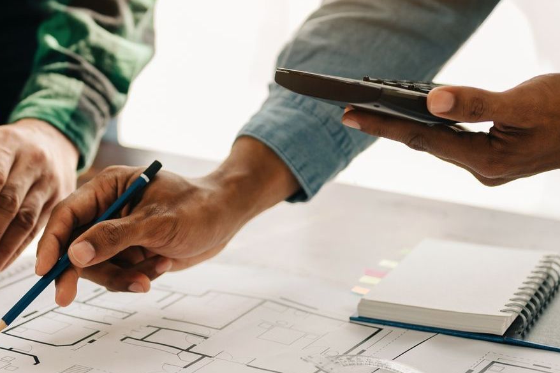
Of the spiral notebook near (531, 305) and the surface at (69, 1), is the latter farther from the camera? Yes.
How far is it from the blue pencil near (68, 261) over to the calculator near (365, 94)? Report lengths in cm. roughly 24.7 cm
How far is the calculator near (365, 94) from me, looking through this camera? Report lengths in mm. 993 mm, roughly.
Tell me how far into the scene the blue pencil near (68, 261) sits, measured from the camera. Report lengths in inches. Maybe 41.9 in.
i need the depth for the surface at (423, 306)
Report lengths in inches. The surface at (423, 306) sits about 41.5 in away.
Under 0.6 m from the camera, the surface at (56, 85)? No.
